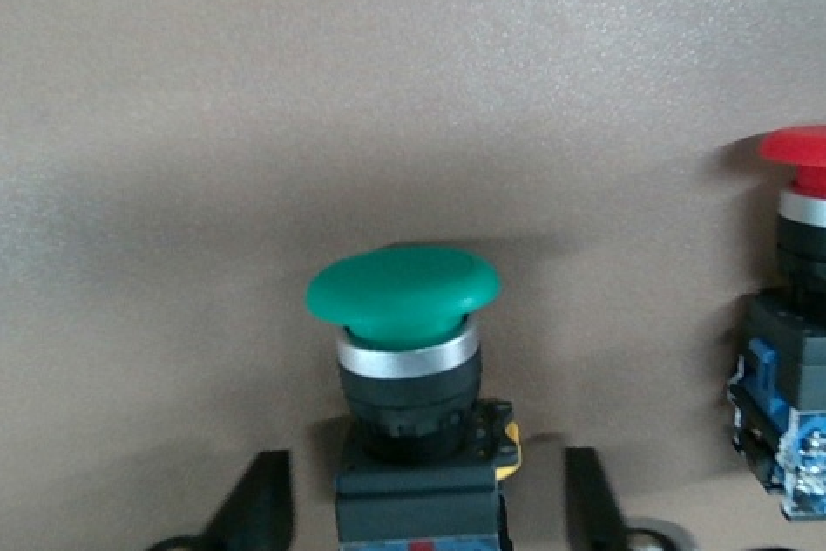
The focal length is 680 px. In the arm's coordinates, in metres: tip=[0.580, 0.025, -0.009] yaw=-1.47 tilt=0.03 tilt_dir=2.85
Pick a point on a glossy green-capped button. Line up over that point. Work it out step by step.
Glossy green-capped button: at (412, 421)
Spot straight below the gripper: (426, 476)
Error right in the image ~ 0.000 m
Error up in the image ~ 0.026 m
Image right, in the arm's axes = (cos(yaw), sin(yaw)) = (cos(-1.47), sin(-1.47)) = (0.101, -0.995)
Image up, in the arm's axes = (-sin(yaw), cos(yaw)) = (0.995, 0.101)
Move = error right * image right + error up * image up = 0.000 * (0.101, -0.995) + 0.026 * (0.995, 0.101) = (0.026, 0.003) m
Target = tip + move = (0.580, 0.025) + (0.026, 0.003) = (0.606, 0.028) m
Length of the move = sqrt(0.026**2 + 0.003**2) = 0.026 m
Lined up before moving (within 0.02 m)? 0.026 >= 0.02, so no
